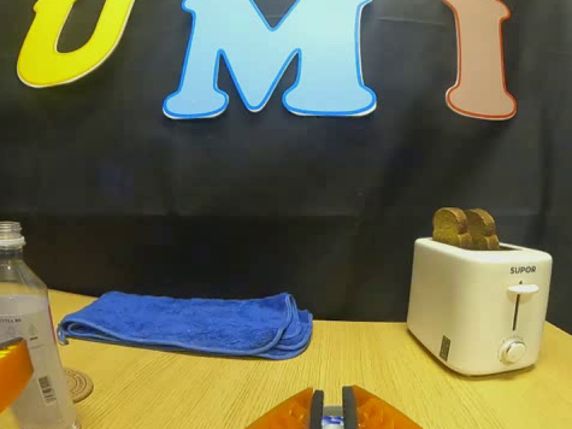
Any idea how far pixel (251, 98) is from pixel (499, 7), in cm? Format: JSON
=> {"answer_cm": 53.9}
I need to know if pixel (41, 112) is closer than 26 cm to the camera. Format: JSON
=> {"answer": false}
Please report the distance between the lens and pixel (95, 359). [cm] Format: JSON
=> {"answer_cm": 40.8}
